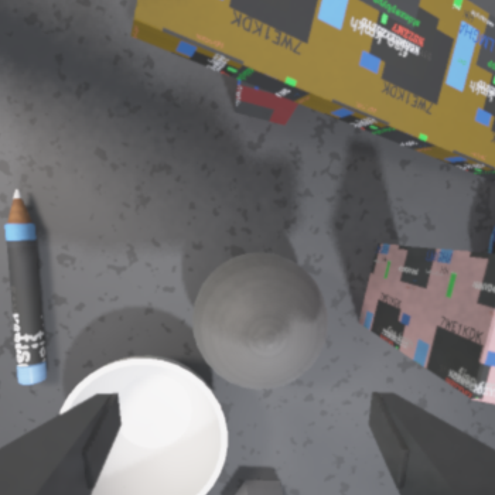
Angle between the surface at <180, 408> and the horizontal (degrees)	0
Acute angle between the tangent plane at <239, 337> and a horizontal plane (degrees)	22
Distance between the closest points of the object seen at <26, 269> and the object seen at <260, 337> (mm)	94
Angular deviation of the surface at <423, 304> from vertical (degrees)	0
